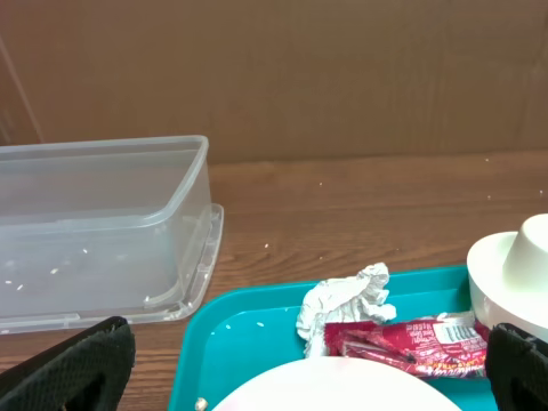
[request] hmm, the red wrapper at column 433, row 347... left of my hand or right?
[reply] Right
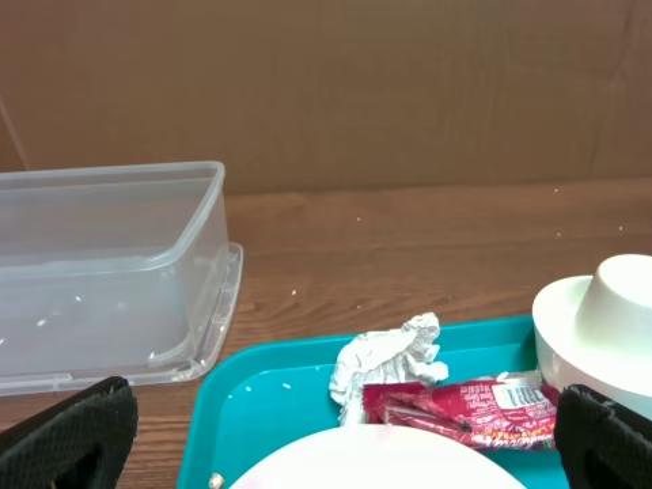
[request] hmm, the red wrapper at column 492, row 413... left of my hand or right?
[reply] Right
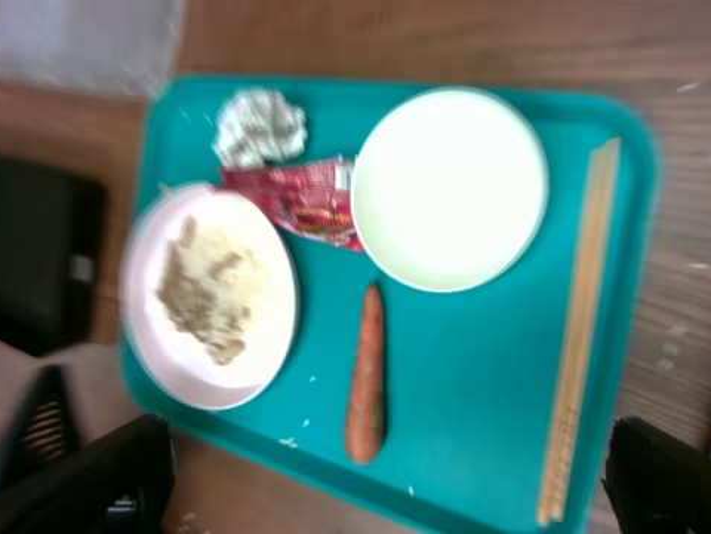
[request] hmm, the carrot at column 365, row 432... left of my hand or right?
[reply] Left
